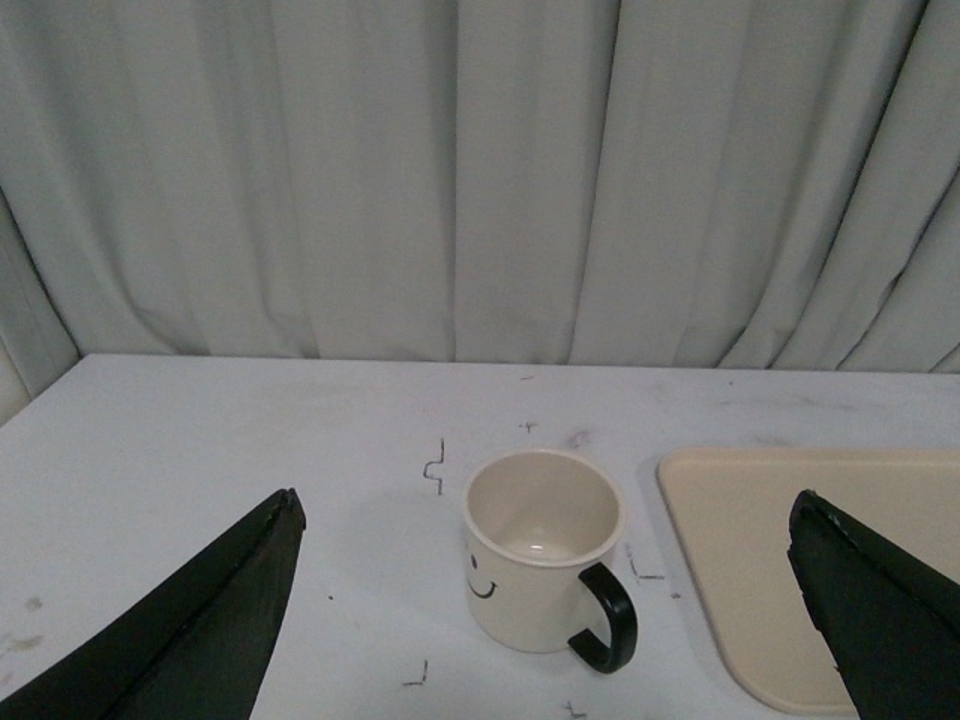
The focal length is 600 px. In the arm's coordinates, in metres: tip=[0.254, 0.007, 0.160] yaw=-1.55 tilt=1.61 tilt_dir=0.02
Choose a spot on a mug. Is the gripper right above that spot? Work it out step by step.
Mug: pixel (545, 513)
Going straight down, the gripper lands: below the picture
Gap right in the picture ≈ 0.044 m
Gap up in the picture ≈ 0.229 m
Picture right, in the arm's axes = (cos(yaw), sin(yaw)) = (cos(-1.55), sin(-1.55)) = (0.021, -1.000)
Picture up, in the arm's axes = (-sin(yaw), cos(yaw)) = (1.000, 0.021)
Move = gap right * picture right + gap up * picture up = 0.044 * (0.021, -1.000) + 0.229 * (1.000, 0.021) = (0.230, -0.039) m
New position = tip + move = (0.254, 0.007) + (0.230, -0.039) = (0.484, -0.032) m
Length of the move = sqrt(0.230^2 + (-0.039)^2) = 0.233 m
Lined up (within 0.02 m)? 0.233 >= 0.02, so no
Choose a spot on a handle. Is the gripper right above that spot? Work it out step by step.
Handle: pixel (605, 659)
Going straight down, the gripper lands: below the picture
Gap right in the picture ≈ 0.069 m
Gap up in the picture ≈ 0.133 m
Picture right, in the arm's axes = (cos(yaw), sin(yaw)) = (cos(-1.55), sin(-1.55)) = (0.021, -1.000)
Picture up, in the arm's axes = (-sin(yaw), cos(yaw)) = (1.000, 0.021)
Move = gap right * picture right + gap up * picture up = 0.069 * (0.021, -1.000) + 0.133 * (1.000, 0.021) = (0.134, -0.066) m
New position = tip + move = (0.254, 0.007) + (0.134, -0.066) = (0.388, -0.059) m
Length of the move = sqrt(0.134^2 + (-0.066)^2) = 0.149 m
Lined up (within 0.02 m)? 0.149 >= 0.02, so no
